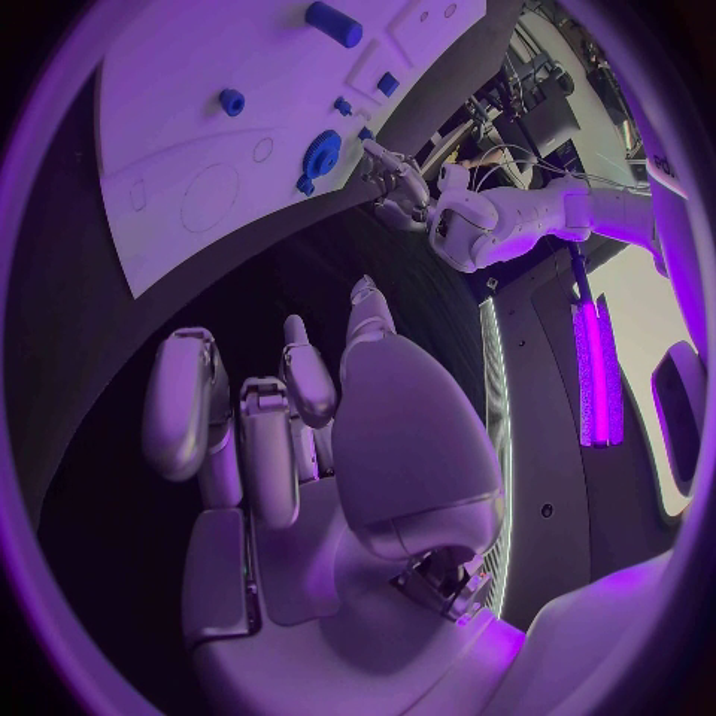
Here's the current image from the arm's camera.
The spot at 191,217 is less than 0.06 m from camera, true? (yes/no)
Answer:
no
The spot at 527,270 is less than 4 m from camera, true? (yes/no)
Answer:
yes
The spot at 488,275 is less than 1.4 m from camera, true? (yes/no)
Answer:
no
The spot at 269,172 is less than 0.4 m from camera, true? (yes/no)
Answer:
yes
The spot at 524,269 is less than 4.1 m from camera, true? (yes/no)
Answer:
yes
The spot at 205,170 is less than 0.3 m from camera, true? (yes/no)
Answer:
yes
